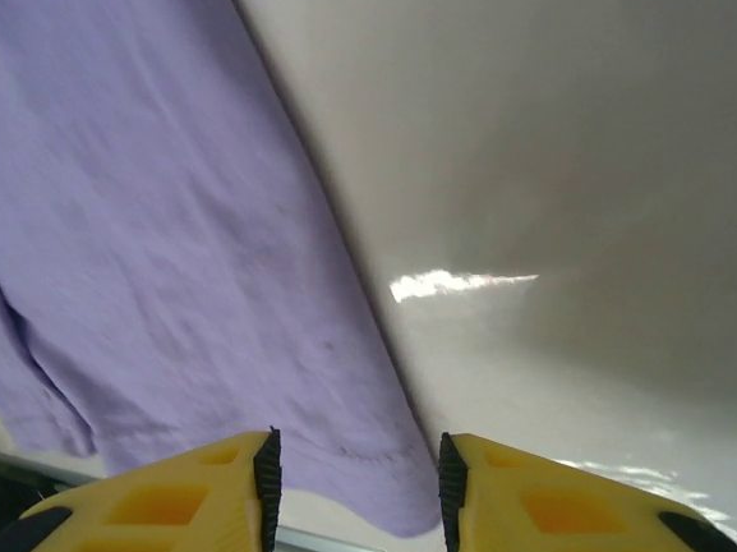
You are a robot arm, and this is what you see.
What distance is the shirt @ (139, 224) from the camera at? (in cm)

It's roughly 15.1cm from the lens.

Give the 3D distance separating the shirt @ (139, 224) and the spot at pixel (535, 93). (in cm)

Looks like 12.0cm.

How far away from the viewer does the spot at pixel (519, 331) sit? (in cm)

10.3cm, roughly.

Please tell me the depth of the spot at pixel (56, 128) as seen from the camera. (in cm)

15.0cm from the camera.

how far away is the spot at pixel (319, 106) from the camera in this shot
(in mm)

101mm, roughly.

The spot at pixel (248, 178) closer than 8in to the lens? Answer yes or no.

Yes.

